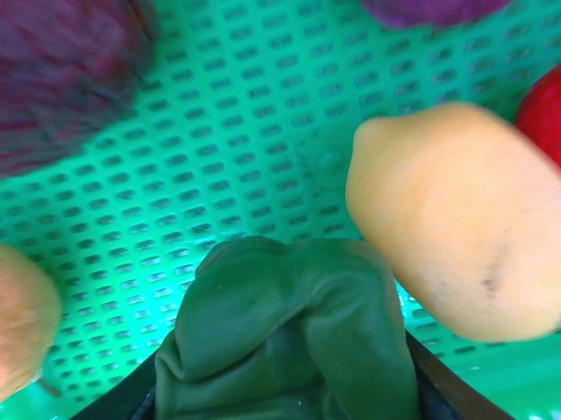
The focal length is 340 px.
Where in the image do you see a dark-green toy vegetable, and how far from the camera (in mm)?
(280,324), 64 mm

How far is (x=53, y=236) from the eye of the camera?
134 millimetres

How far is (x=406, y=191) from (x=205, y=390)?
0.190 feet

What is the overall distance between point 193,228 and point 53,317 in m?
0.06

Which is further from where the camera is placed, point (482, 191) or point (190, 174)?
point (190, 174)

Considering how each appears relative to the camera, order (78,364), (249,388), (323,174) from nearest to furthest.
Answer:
(249,388) → (323,174) → (78,364)

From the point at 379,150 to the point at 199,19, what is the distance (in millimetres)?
79

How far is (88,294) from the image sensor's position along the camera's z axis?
0.14m

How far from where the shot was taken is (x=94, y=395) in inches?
5.82

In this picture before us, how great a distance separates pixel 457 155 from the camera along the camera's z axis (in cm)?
7.4

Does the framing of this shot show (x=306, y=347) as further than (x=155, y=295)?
No

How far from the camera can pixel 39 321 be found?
115 mm

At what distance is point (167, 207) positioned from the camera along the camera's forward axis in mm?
128

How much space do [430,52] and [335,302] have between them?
0.09 metres

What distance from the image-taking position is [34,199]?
132mm

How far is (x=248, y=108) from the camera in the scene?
118mm

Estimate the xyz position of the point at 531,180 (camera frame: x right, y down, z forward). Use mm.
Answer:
(53, -6, 72)

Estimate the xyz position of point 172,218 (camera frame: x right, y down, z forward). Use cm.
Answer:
(-4.2, 0.3, 12.8)
